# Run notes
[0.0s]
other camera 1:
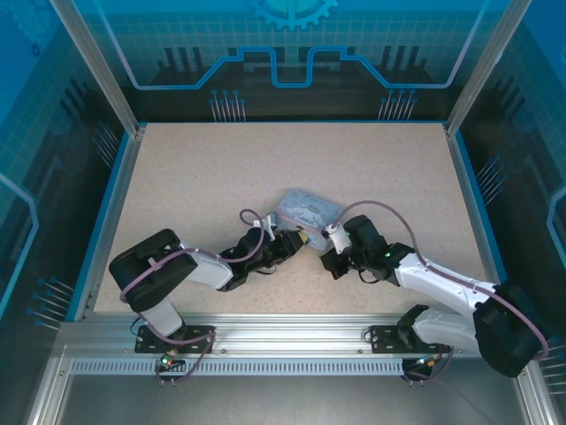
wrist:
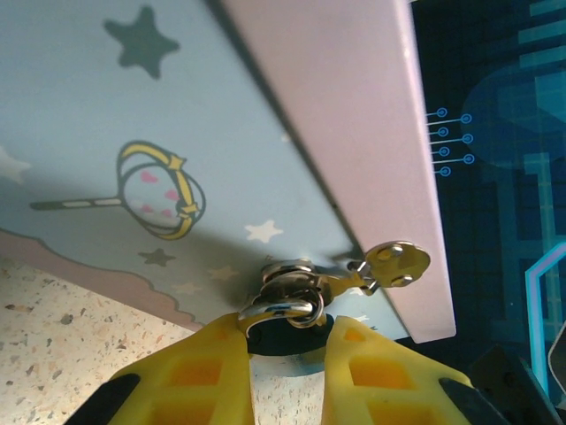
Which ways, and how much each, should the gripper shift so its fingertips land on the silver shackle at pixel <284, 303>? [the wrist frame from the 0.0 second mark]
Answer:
0.1 cm to the left, 2.2 cm up and 1.0 cm back
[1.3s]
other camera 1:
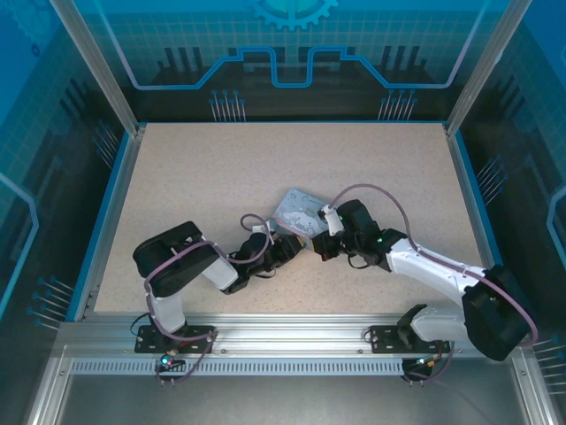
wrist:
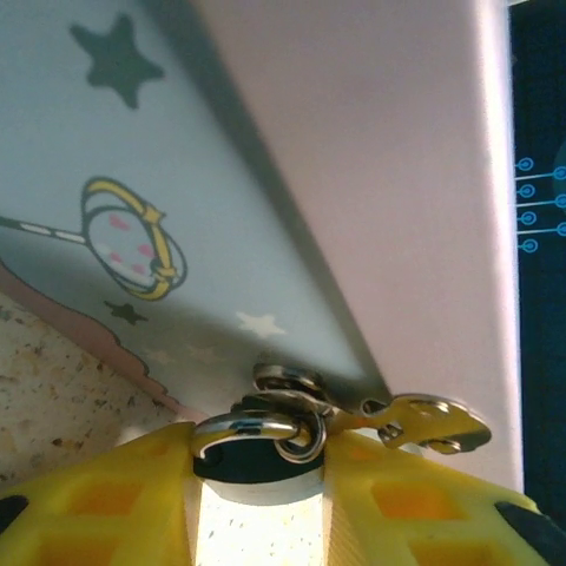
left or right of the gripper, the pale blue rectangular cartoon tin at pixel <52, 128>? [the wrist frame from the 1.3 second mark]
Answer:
left
